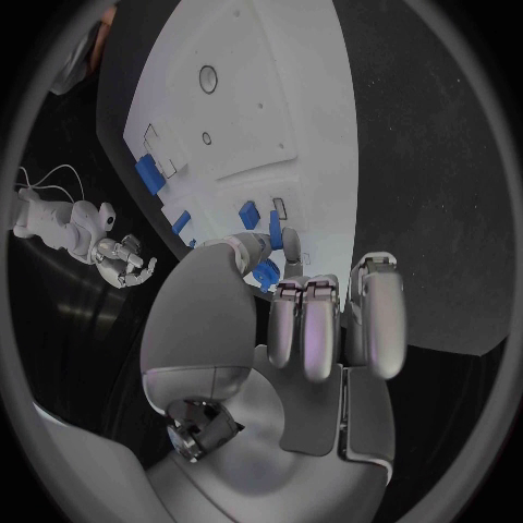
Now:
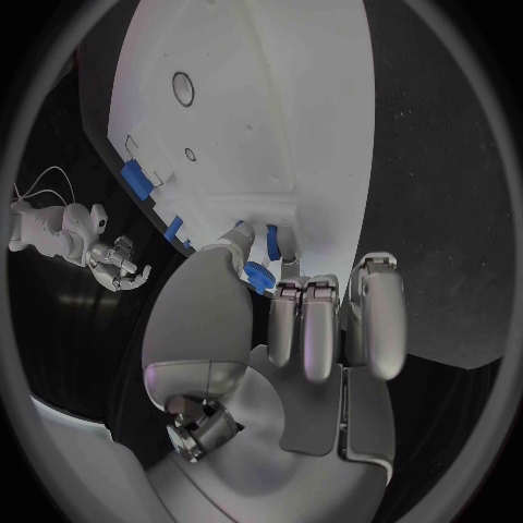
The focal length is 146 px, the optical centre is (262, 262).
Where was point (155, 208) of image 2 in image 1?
[163, 209]
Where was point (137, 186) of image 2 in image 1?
[150, 181]
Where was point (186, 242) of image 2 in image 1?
[191, 242]
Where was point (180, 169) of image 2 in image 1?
[193, 161]
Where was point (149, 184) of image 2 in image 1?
[161, 178]
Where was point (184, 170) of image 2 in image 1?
[197, 159]
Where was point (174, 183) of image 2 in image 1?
[186, 176]
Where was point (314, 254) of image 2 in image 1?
[318, 229]
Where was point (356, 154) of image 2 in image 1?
[344, 119]
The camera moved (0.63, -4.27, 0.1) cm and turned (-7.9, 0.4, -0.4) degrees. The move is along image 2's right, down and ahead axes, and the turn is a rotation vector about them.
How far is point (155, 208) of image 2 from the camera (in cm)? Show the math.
Same point in image 1: (163, 209)
Lens distortion: too large to triangulate
Estimated depth ≈ 26.7 cm
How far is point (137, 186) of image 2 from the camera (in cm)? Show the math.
Same point in image 1: (150, 181)
Lens distortion: too large to triangulate
Estimated depth ≈ 17.7 cm
